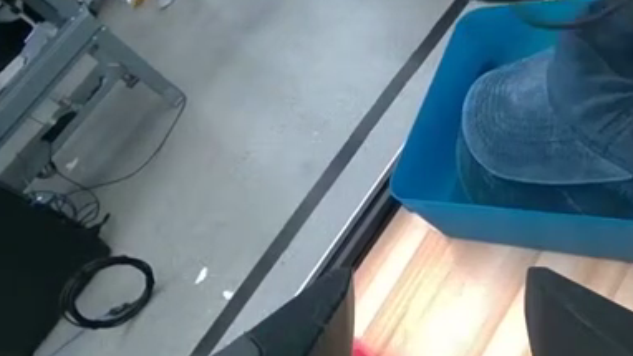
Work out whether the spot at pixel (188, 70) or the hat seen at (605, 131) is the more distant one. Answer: When the spot at pixel (188, 70) and the hat seen at (605, 131) are compared by camera distance, the farther is the spot at pixel (188, 70).
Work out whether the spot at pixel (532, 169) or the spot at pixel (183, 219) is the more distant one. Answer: When the spot at pixel (532, 169) and the spot at pixel (183, 219) are compared by camera distance, the farther is the spot at pixel (183, 219).
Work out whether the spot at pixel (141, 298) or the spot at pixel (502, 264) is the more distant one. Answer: When the spot at pixel (141, 298) and the spot at pixel (502, 264) are compared by camera distance, the farther is the spot at pixel (141, 298).
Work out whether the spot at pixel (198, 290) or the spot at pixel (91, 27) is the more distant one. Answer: When the spot at pixel (198, 290) and the spot at pixel (91, 27) are compared by camera distance, the farther is the spot at pixel (91, 27).
